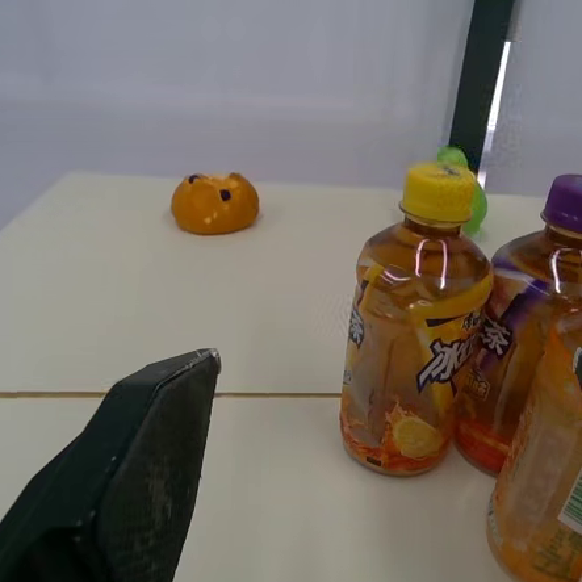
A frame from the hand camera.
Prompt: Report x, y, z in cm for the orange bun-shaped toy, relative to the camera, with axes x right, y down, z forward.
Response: (-13.3, -10.2, 48.2)

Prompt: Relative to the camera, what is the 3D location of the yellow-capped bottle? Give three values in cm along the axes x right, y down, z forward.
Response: (2.8, -1.4, 21.0)

